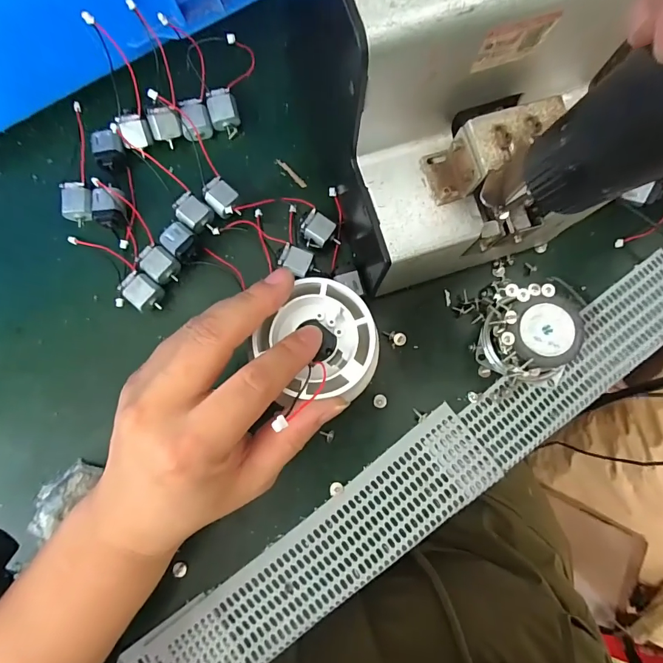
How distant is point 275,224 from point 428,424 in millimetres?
165

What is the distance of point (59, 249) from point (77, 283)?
27 millimetres

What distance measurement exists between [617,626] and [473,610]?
73.6 cm

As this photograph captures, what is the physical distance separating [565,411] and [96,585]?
26.8 centimetres

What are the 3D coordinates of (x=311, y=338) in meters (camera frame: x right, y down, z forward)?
(-0.009, 0.003, 0.179)

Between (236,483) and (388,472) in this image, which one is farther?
(388,472)

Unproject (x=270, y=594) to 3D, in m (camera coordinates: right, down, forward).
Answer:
(-0.036, 0.155, 0.242)

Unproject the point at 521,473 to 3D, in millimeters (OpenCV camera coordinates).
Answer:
(184, 138, 398)

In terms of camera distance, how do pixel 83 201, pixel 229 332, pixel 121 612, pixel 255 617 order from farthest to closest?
pixel 83 201 > pixel 255 617 > pixel 121 612 > pixel 229 332

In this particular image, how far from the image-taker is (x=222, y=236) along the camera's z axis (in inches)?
10.94

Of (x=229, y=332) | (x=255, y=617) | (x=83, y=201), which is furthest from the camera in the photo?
(x=83, y=201)

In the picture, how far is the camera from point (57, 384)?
0.266 metres

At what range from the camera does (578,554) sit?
84.6 centimetres

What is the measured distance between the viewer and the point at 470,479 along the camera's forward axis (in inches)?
9.79

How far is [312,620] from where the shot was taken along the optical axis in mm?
238

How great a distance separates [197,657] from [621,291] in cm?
34.6

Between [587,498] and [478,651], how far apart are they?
638 millimetres

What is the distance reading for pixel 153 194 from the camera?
275 millimetres

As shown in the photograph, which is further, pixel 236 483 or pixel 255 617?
pixel 255 617

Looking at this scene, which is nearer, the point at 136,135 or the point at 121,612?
the point at 121,612

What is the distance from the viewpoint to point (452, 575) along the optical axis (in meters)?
0.316

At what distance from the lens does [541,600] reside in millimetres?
309

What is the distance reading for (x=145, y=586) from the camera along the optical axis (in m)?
0.192
